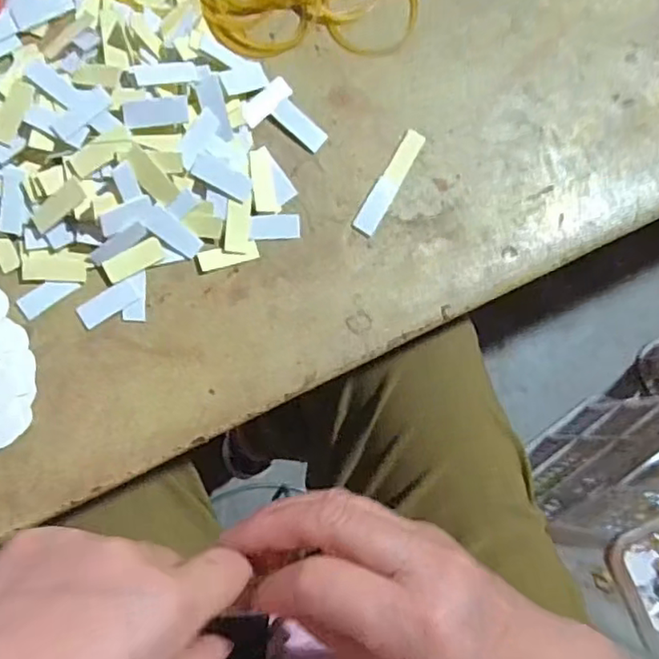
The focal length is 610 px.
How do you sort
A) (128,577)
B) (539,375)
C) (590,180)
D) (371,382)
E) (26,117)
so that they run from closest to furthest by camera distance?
(128,577) → (26,117) → (590,180) → (371,382) → (539,375)

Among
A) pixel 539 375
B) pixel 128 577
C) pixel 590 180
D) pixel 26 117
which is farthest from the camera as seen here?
pixel 539 375

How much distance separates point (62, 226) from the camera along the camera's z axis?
0.871 feet

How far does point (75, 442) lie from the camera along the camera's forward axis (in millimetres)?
260

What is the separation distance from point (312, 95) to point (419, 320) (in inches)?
4.70

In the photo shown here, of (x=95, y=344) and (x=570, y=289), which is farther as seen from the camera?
(x=570, y=289)

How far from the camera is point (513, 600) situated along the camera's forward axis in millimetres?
242

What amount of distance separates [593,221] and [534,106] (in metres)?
0.065

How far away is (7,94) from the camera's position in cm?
26.8

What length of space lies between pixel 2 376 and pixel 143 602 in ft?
0.407

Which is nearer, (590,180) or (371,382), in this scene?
(590,180)

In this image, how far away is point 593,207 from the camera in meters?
0.329

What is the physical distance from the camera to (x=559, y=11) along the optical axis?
34.3cm

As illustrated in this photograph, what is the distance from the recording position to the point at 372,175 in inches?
12.11

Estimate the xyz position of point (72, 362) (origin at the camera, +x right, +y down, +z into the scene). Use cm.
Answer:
(-11.6, 1.5, 26.5)

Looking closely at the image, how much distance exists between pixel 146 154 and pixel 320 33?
0.110m

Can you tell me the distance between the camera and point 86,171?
0.858ft

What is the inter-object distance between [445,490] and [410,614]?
204 mm

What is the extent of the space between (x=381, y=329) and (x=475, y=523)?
0.184 meters

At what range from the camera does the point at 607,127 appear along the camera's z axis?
0.338 metres

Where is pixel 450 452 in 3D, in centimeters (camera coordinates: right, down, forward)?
(7.8, 8.2, 40.5)

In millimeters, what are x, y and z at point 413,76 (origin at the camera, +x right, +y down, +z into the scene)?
(39, -121, 321)
